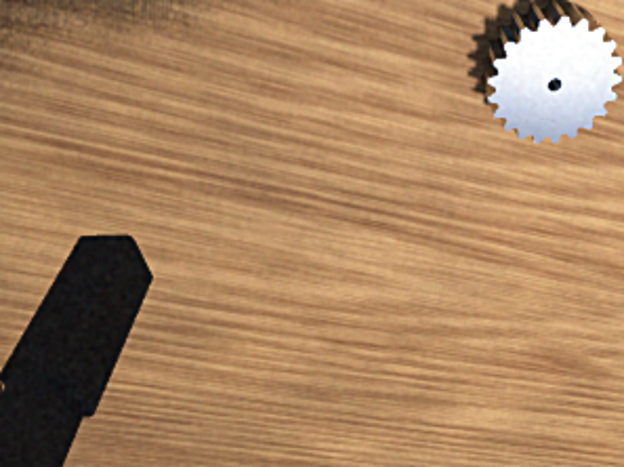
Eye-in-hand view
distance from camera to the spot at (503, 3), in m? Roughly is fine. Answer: 0.22 m.
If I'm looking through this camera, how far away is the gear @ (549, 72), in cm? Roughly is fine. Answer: 21 cm.
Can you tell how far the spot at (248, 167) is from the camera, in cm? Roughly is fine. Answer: 28 cm.
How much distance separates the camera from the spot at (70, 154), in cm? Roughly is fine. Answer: 28 cm.
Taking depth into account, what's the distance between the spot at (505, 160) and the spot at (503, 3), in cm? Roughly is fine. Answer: 7 cm.
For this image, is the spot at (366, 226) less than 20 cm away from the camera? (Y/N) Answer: N.
